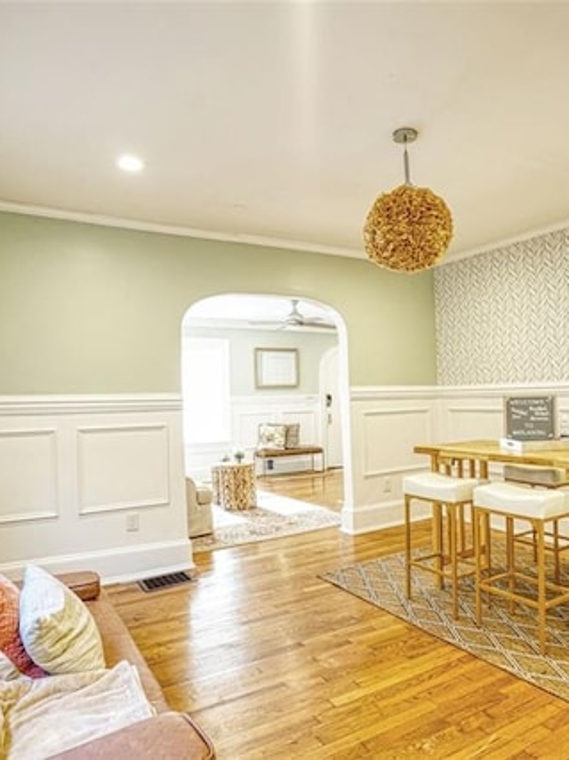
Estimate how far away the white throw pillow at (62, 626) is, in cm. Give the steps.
Opposite edges: (49, 572), (49, 674)
True span ≈ 31.5 cm
Apparent span = 674 − 572 = 102 px
Focal length ≈ 530 px
Depth = focal length × true span ÷ apparent span = 530 × 31.5 ÷ 102 = 163.7 cm
